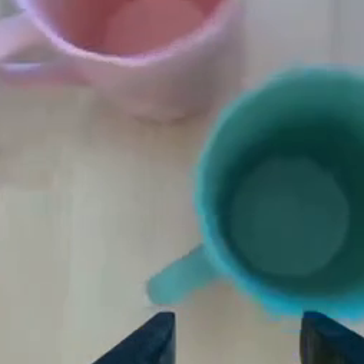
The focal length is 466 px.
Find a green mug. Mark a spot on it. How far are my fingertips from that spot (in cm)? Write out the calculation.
Where the fingertips would meet: at (236, 329), depth ~ 11.0 cm
Green mug: at (326, 194), depth ~ 24.7 cm
Forward = object depth - fingertip depth = 24.7 - 11.0 = 13.7 cm
Right of the fingertips ~ 6.1 cm
Down from the fingertips ~ -4.8 cm
Distance = sqrt(forward**2 + right**2 + down**2) = sqrt(13.7**2 + 6.1**2 + (-4.8)**2) = 15.7 cm
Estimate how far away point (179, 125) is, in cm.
25.6
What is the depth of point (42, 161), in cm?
26.0
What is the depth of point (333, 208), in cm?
24.7
